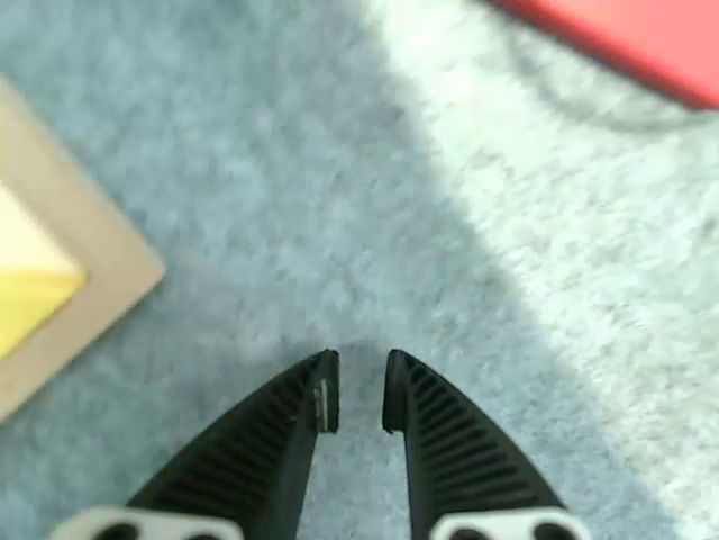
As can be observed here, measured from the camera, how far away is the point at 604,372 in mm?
141

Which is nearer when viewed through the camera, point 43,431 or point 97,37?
point 97,37

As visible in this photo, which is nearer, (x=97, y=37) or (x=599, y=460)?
(x=97, y=37)

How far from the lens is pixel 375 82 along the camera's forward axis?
4.33 inches

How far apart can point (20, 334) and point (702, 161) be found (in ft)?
0.537

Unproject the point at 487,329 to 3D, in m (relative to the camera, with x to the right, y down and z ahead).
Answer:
(0.030, 0.015, 0.133)

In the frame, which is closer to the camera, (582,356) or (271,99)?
(271,99)

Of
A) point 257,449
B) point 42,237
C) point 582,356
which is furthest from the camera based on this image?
point 582,356

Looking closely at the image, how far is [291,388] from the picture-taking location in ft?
0.357

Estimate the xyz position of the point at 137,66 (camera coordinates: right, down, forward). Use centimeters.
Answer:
(-4.9, -4.2, 10.5)

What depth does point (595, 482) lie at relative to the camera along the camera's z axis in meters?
0.154

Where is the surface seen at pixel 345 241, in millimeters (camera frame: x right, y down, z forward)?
(-7, -7, 122)

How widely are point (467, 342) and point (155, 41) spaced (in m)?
0.100

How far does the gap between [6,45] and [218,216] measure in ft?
0.177

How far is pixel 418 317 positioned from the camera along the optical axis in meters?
0.130

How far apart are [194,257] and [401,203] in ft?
0.166

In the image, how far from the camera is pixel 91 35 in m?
0.103

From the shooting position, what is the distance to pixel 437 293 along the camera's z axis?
0.422ft

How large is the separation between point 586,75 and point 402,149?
4.4 cm

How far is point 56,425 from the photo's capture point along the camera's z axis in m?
0.130

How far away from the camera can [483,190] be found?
0.121 m

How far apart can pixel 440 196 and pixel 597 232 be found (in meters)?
0.041

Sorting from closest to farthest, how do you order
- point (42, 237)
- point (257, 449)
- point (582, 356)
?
point (257, 449)
point (42, 237)
point (582, 356)
